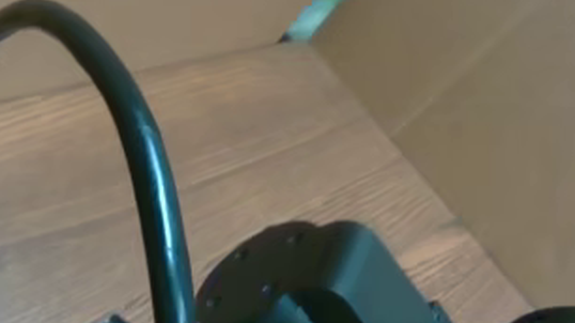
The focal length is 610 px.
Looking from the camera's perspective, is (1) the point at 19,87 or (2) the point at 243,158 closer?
(1) the point at 19,87

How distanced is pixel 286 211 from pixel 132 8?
303mm

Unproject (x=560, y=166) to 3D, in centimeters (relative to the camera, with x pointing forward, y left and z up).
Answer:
(87.0, -35.6, -1.0)

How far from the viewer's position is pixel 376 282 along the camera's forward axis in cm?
20.7

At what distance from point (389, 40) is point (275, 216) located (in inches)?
14.98

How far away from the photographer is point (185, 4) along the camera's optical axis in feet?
2.407

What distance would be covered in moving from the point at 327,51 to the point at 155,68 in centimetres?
35.4

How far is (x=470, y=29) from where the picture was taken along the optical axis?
0.913 meters

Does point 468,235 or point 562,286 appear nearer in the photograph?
point 562,286

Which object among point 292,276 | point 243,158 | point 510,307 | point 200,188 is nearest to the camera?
point 292,276

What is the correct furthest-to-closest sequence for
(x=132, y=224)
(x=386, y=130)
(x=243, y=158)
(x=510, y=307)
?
(x=386, y=130) → (x=510, y=307) → (x=243, y=158) → (x=132, y=224)

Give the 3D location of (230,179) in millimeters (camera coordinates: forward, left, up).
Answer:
(748, 72, -22)

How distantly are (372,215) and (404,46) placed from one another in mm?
273

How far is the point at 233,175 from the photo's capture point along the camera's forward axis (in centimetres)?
75.7

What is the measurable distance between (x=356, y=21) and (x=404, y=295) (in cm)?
84.2

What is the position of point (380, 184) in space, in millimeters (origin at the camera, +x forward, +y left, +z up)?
(922, -131, -36)

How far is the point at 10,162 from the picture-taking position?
0.580m

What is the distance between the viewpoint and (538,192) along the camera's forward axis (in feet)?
2.925

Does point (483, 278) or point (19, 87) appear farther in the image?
point (483, 278)

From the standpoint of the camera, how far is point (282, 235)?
238 mm

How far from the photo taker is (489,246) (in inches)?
37.18

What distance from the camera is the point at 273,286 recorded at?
0.208 m

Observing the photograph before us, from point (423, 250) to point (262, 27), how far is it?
1.310ft
